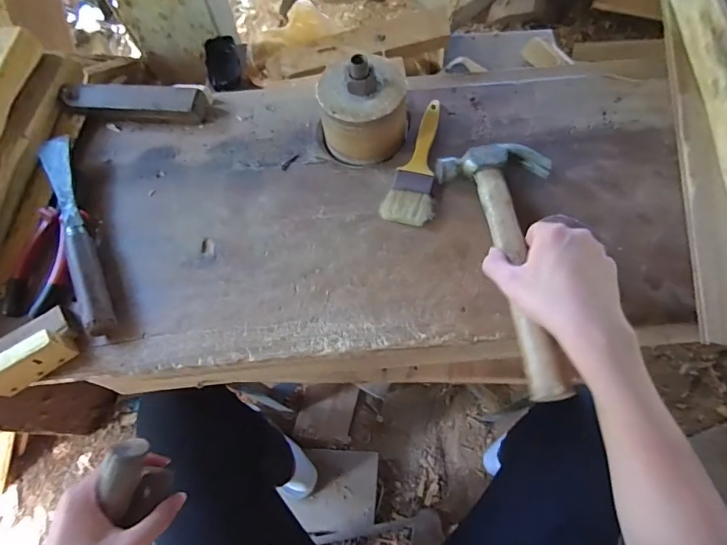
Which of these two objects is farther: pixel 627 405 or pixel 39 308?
pixel 39 308

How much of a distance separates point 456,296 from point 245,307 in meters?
0.227

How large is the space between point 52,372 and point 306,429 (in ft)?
2.414

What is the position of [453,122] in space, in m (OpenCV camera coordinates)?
(0.114, -0.188, 0.545)

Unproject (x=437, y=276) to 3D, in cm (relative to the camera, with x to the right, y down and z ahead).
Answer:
(8.0, 0.5, 46.9)

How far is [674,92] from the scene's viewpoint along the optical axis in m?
0.527

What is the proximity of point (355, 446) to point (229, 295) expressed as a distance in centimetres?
75.7

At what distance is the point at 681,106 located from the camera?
0.511m

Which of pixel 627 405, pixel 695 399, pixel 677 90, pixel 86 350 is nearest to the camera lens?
pixel 627 405

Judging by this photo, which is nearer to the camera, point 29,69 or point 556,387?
point 556,387

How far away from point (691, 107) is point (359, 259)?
43.0 centimetres

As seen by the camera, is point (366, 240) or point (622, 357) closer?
point (622, 357)

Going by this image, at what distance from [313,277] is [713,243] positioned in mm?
414

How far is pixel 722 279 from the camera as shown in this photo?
0.423 metres

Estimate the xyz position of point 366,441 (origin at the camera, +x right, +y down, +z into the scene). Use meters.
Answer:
(0.008, 0.432, 1.105)

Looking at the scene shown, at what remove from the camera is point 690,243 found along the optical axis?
0.447 m

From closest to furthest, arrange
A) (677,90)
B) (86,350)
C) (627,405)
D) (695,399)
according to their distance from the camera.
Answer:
(627,405) < (86,350) < (677,90) < (695,399)

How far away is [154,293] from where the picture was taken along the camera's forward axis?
1.588 feet

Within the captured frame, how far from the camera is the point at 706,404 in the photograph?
41.85 inches

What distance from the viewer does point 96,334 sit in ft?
1.494

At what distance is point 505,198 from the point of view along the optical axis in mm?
461

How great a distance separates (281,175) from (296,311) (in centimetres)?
17.9

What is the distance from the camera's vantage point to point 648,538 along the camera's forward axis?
350mm
